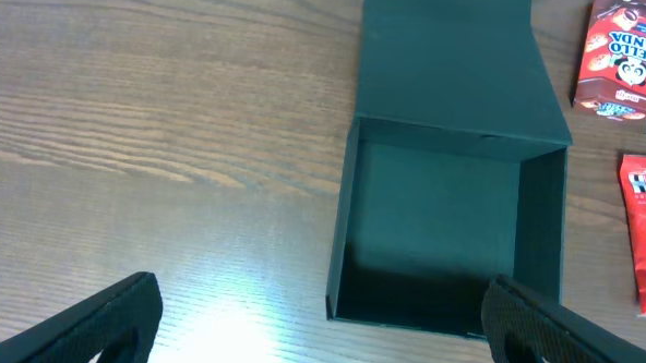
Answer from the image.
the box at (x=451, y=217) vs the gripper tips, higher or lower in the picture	higher
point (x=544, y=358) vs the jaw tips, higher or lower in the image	lower
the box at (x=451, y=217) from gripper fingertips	33 centimetres
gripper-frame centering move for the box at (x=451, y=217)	15 centimetres to the right, 15 centimetres down
